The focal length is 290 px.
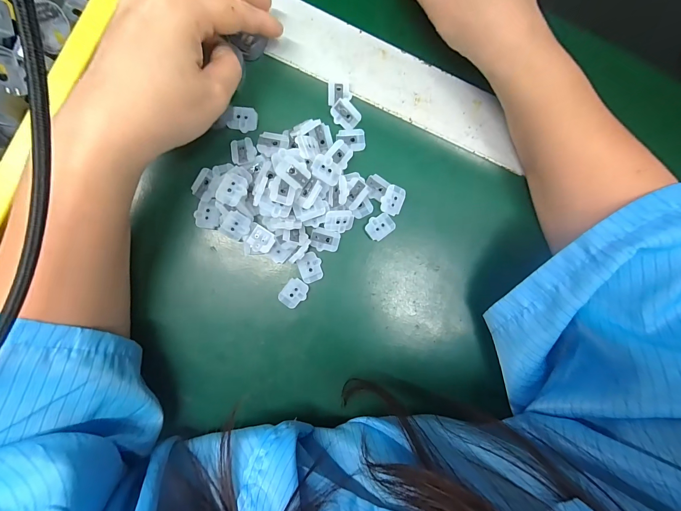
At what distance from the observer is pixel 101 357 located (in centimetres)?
16.2

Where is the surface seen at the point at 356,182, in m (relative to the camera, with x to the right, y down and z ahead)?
(0.011, -0.051, 0.206)

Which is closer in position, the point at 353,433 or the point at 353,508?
the point at 353,508

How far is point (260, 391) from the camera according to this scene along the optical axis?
217 millimetres

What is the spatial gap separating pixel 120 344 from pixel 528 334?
0.256m

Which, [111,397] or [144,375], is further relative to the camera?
[144,375]

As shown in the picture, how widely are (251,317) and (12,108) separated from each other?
0.606 ft

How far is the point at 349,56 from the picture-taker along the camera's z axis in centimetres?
22.3

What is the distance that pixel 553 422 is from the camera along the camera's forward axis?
0.571ft

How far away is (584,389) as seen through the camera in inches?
6.87

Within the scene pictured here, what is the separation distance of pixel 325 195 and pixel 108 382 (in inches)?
6.78

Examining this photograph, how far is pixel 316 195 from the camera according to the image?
201 mm

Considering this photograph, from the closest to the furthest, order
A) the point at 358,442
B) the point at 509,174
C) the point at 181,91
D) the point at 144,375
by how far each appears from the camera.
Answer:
the point at 181,91 → the point at 358,442 → the point at 144,375 → the point at 509,174

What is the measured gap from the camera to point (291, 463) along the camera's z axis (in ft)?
0.508

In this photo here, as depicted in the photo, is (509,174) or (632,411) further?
(509,174)

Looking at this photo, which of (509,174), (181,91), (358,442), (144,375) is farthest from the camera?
(509,174)

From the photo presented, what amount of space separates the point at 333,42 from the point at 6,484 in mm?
312

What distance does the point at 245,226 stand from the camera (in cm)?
20.3

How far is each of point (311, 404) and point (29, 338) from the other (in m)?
0.167

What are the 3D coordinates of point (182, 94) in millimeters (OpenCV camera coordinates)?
(-82, -83, 151)

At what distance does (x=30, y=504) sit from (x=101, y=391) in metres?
0.048

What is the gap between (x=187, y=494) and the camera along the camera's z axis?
0.160 metres

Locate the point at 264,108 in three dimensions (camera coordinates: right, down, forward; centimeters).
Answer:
(-5.6, -10.9, 21.6)
